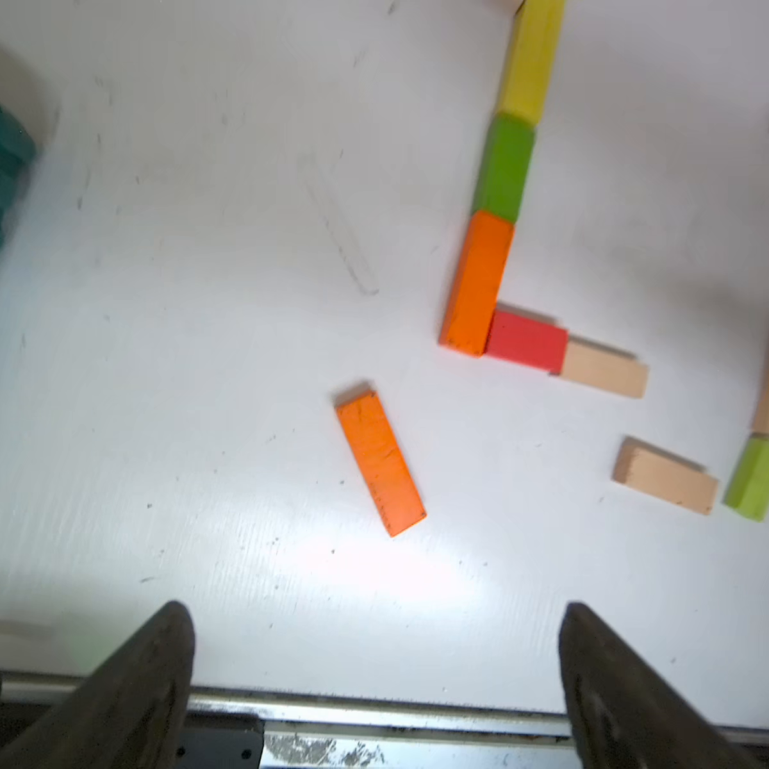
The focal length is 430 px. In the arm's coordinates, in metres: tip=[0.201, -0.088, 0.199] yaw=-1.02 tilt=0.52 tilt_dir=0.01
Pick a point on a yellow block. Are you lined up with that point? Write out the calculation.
Yellow block: pixel (527, 75)
Going straight down, the gripper lands at: (294, 458)
Error right in the picture ≈ 0.156 m
Error up in the picture ≈ 0.240 m
Picture right, in the arm's axes = (cos(yaw), sin(yaw)) = (cos(-1.02), sin(-1.02)) = (0.523, -0.852)
Picture up, in the arm's axes = (-sin(yaw), cos(yaw)) = (0.852, 0.523)
Move = error right * picture right + error up * picture up = 0.156 * (0.523, -0.852) + 0.240 * (0.852, 0.523) = (0.286, -0.007) m
New position = tip + move = (0.201, -0.088) + (0.286, -0.007) = (0.487, -0.095) m
Distance to move = sqrt(0.286^2 + (-0.007)^2) = 0.286 m
Lined up (within 0.02 m)? 0.286 >= 0.02, so no
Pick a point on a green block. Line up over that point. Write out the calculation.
Green block: pixel (509, 140)
Going straight down, the gripper lands at: (294, 458)
Error right in the picture ≈ 0.143 m
Error up in the picture ≈ 0.198 m
Picture right, in the arm's axes = (cos(yaw), sin(yaw)) = (cos(-1.02), sin(-1.02)) = (0.523, -0.852)
Picture up, in the arm's axes = (-sin(yaw), cos(yaw)) = (0.852, 0.523)
Move = error right * picture right + error up * picture up = 0.143 * (0.523, -0.852) + 0.198 * (0.852, 0.523) = (0.243, -0.018) m
New position = tip + move = (0.201, -0.088) + (0.243, -0.018) = (0.444, -0.106) m
Distance to move = sqrt(0.243^2 + (-0.018)^2) = 0.244 m
Lined up before the move (within 0.02 m)? 0.244 >= 0.02, so no
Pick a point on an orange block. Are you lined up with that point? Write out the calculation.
Orange block: pixel (364, 423)
Going straight down, the gripper lands at: (294, 458)
Error right in the picture ≈ 0.044 m
Error up in the picture ≈ 0.021 m
Picture right, in the arm's axes = (cos(yaw), sin(yaw)) = (cos(-1.02), sin(-1.02)) = (0.523, -0.852)
Picture up, in the arm's axes = (-sin(yaw), cos(yaw)) = (0.852, 0.523)
Move = error right * picture right + error up * picture up = 0.044 * (0.523, -0.852) + 0.021 * (0.852, 0.523) = (0.041, -0.027) m
New position = tip + move = (0.201, -0.088) + (0.041, -0.027) = (0.242, -0.115) m
Distance to move = sqrt(0.041^2 + (-0.027)^2) = 0.049 m
Lined up (within 0.02 m)? 0.049 >= 0.02, so no
